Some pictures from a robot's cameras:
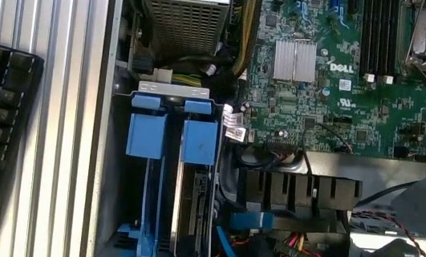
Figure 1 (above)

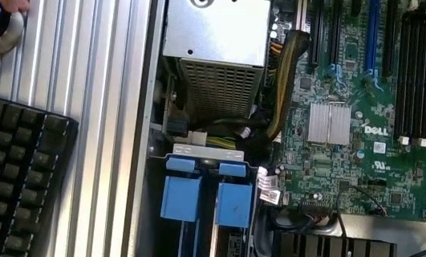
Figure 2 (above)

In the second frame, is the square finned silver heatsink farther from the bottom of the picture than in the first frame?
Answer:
No
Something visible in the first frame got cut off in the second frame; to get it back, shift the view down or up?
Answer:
Down
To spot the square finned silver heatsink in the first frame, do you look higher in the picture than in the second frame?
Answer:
Yes
